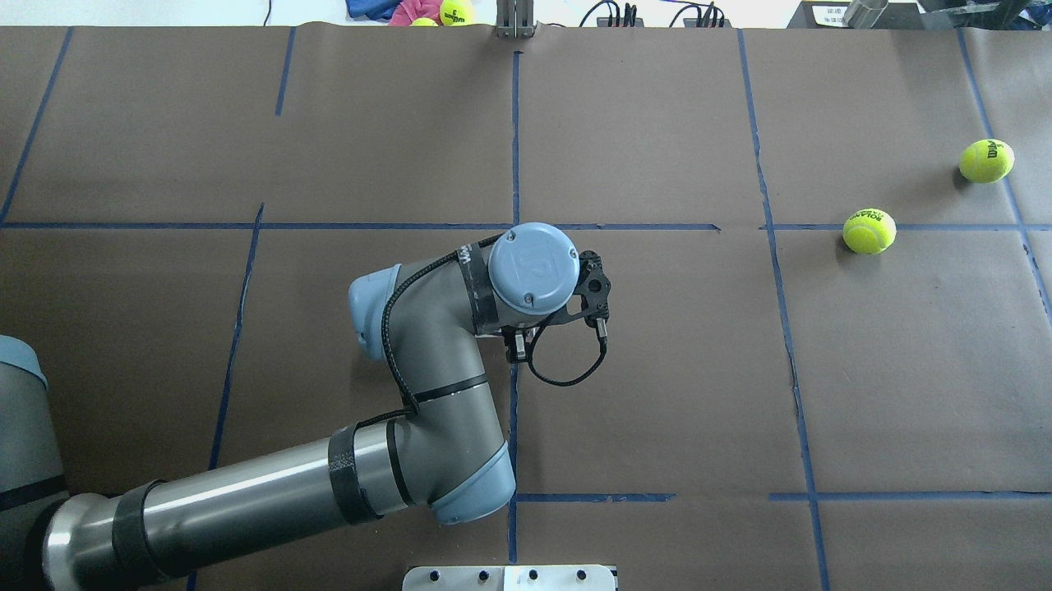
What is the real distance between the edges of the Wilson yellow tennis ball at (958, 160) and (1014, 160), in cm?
7.0
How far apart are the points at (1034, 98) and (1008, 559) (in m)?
0.767
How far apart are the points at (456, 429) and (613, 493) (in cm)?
36.6
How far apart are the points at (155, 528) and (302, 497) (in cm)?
11.4
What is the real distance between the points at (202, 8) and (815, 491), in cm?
142.5
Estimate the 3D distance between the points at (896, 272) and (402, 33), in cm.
91.1
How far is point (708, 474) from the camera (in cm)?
76.6
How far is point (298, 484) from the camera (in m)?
0.470
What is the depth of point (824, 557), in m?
0.733
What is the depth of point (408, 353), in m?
0.471
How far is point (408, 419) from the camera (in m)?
0.496
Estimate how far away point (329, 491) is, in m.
0.468
